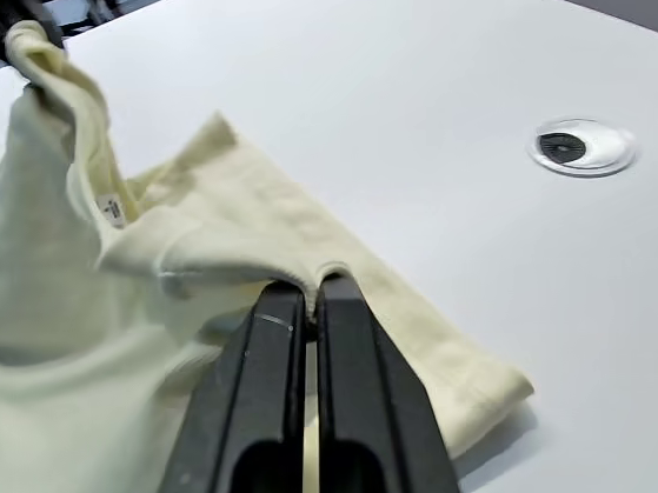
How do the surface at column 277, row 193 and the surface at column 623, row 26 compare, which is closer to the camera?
the surface at column 277, row 193
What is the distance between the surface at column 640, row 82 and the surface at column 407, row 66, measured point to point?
about 0.192 meters
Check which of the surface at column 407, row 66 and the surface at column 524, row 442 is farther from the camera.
the surface at column 407, row 66
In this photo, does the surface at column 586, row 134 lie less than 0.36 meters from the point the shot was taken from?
yes
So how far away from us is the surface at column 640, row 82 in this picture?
about 0.288 meters
